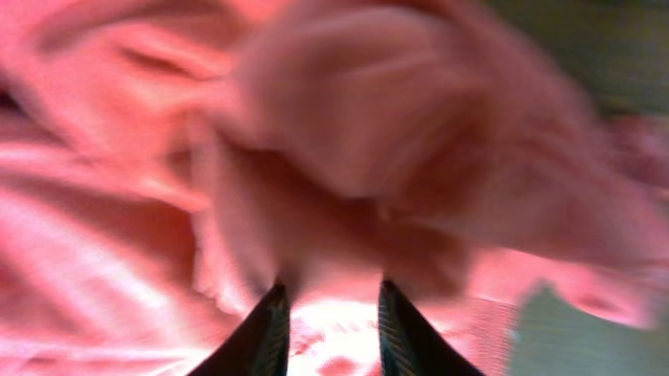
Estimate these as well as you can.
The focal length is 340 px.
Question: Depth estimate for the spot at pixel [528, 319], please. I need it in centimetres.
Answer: 17.6 centimetres

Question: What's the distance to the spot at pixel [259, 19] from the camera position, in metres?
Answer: 0.107 metres

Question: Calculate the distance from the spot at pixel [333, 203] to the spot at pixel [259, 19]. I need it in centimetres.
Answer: 6.3 centimetres

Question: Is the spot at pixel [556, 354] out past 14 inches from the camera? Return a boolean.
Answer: false

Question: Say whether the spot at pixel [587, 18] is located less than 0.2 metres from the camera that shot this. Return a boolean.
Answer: true

